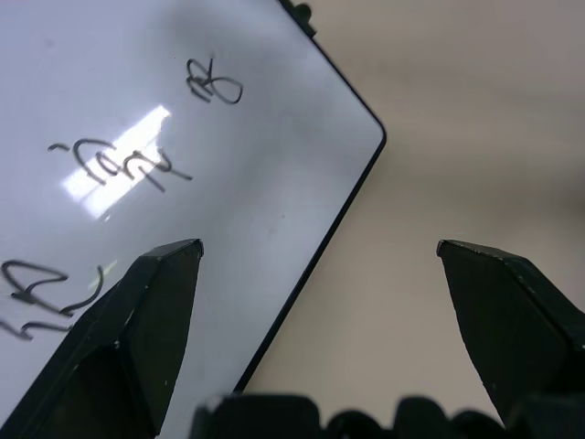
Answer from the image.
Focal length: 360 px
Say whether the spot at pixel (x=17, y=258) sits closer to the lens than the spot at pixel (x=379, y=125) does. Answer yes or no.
Yes
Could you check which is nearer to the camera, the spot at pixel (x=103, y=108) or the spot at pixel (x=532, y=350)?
The spot at pixel (x=532, y=350)
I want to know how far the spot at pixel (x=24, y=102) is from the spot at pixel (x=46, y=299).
Around 8.3 centimetres
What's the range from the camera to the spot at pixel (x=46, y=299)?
Around 13.9 centimetres
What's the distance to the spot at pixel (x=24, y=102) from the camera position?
Around 14.9 centimetres
